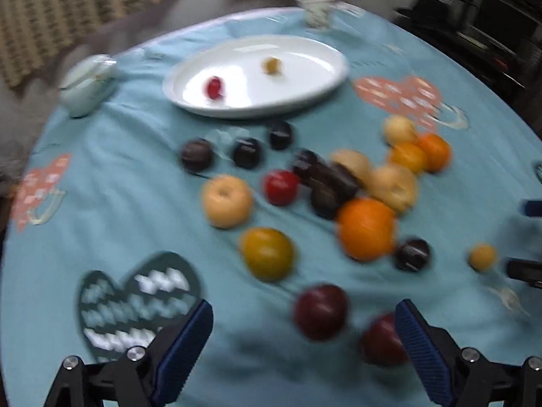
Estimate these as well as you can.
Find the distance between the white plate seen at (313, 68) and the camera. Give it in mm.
About 337 millimeters.
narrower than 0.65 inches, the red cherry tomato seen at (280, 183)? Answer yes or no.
No.
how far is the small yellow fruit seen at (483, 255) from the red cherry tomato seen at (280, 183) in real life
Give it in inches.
About 7.5 inches.
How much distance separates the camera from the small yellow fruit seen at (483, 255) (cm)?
About 18.7 centimeters.
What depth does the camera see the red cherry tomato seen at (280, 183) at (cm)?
About 21.1 centimeters.
